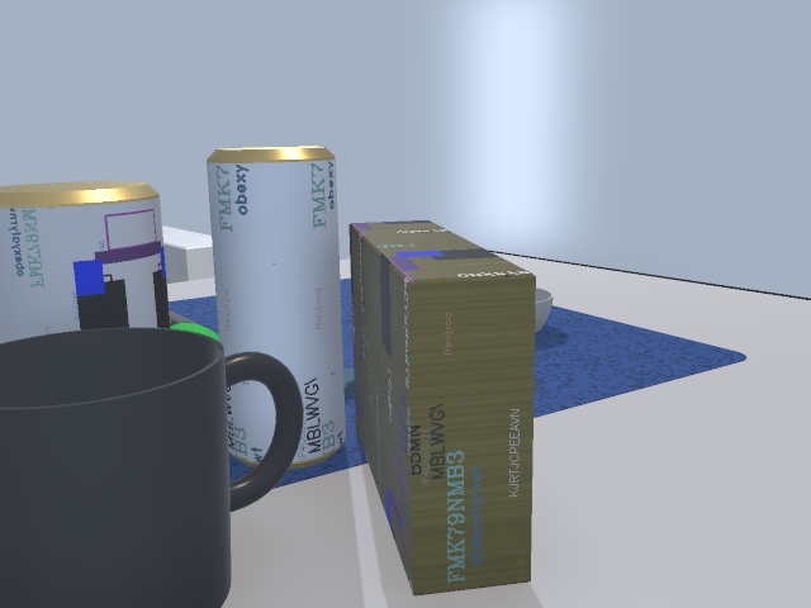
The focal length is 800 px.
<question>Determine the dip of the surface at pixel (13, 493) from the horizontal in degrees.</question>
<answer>around 88°</answer>
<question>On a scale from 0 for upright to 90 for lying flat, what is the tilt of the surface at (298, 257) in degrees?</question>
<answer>around 0°</answer>
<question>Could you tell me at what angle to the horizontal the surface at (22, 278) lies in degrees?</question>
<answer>around 90°</answer>
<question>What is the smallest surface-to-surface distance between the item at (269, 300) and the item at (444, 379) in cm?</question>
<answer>around 0.7 cm</answer>
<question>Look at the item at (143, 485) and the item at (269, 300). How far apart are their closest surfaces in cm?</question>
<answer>around 3.7 cm</answer>
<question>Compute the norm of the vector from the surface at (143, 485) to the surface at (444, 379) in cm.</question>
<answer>around 8.7 cm</answer>
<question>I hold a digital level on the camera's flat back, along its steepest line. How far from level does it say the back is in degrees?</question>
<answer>around 78°</answer>
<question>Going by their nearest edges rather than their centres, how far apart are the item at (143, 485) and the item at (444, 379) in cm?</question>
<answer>around 2.8 cm</answer>
